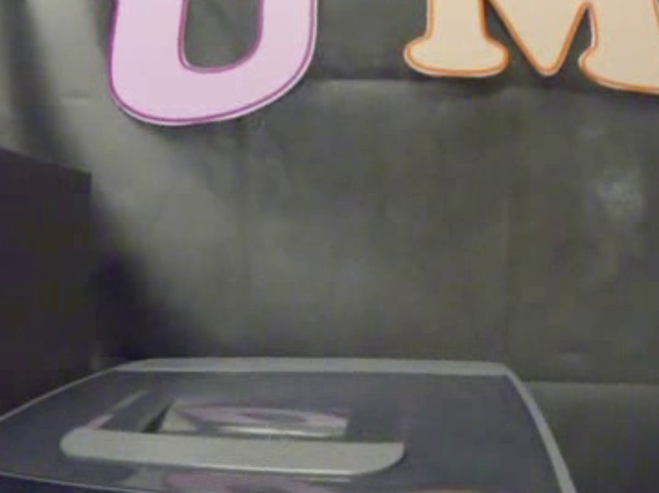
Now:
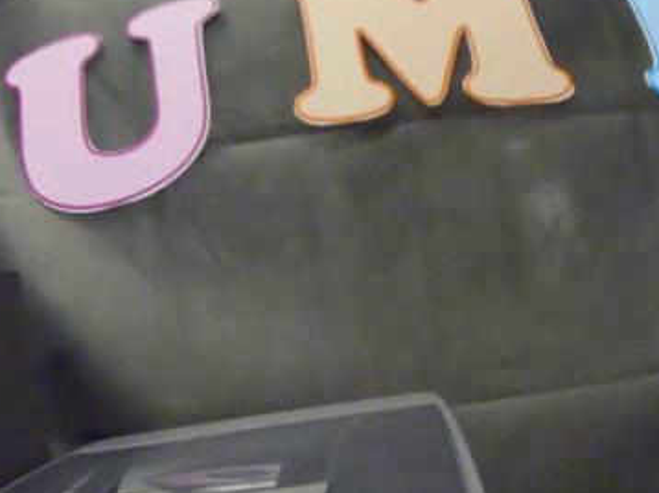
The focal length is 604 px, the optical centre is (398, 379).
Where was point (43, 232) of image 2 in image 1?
[119, 139]
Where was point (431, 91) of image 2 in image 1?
[547, 60]
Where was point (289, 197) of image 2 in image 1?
[382, 142]
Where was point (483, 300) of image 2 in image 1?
[561, 280]
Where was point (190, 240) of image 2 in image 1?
[272, 168]
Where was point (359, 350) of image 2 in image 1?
[426, 310]
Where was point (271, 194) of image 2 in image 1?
[363, 135]
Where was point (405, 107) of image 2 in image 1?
[518, 72]
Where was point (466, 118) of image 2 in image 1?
[576, 94]
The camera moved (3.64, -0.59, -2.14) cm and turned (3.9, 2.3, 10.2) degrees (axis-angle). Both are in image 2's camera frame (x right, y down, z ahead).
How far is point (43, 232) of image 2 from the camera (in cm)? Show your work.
In image 1: (119, 139)
Lens distortion: too large to triangulate
Depth ≈ 63.3 cm
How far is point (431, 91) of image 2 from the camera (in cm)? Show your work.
In image 1: (547, 60)
Lens distortion: too large to triangulate
Depth ≈ 61.8 cm
